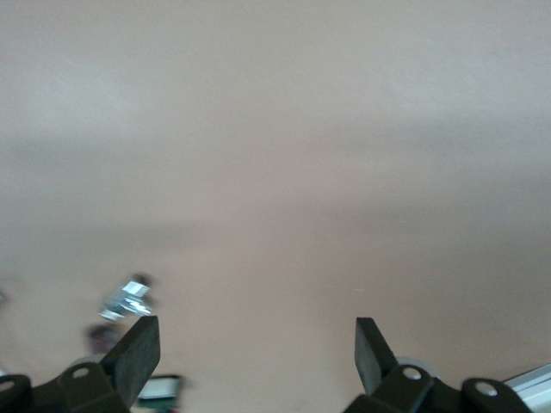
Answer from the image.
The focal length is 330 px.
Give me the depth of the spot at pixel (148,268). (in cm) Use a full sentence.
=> The distance from the camera to the spot at pixel (148,268) is 37.8cm.
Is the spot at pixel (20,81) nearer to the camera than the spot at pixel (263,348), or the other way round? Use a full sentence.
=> Of the spot at pixel (263,348) and the spot at pixel (20,81), nearest the camera position is the spot at pixel (20,81).
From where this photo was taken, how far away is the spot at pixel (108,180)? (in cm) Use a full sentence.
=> The depth of the spot at pixel (108,180) is 34.9cm.
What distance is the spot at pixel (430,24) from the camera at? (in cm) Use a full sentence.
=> The distance between the lens and the spot at pixel (430,24) is 32.4cm.
